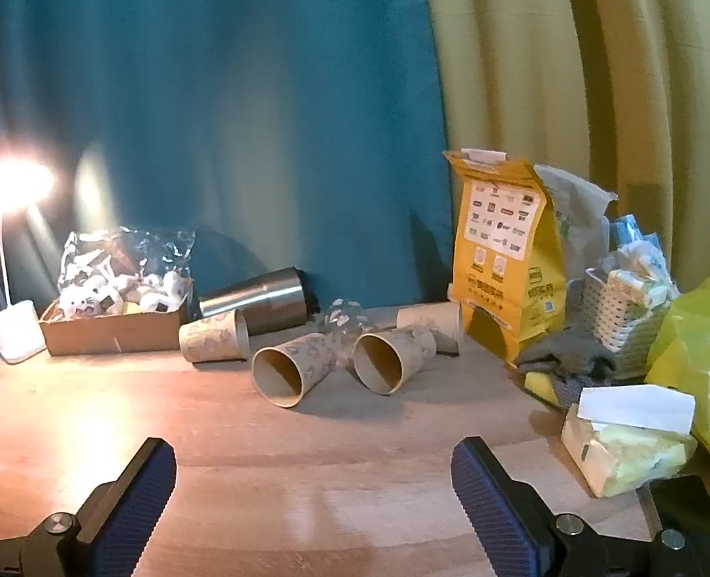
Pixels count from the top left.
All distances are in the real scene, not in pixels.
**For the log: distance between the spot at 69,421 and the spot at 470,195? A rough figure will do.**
60 centimeters

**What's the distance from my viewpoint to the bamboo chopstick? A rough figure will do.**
I'd need a view that shows the bamboo chopstick, and this one doesn't.

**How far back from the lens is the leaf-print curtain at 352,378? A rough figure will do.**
I'd need a view that shows the leaf-print curtain, and this one doesn't.

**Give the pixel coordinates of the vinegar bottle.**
This image doesn't seem to have a vinegar bottle in it.

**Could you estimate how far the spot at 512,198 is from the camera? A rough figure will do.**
46 centimeters

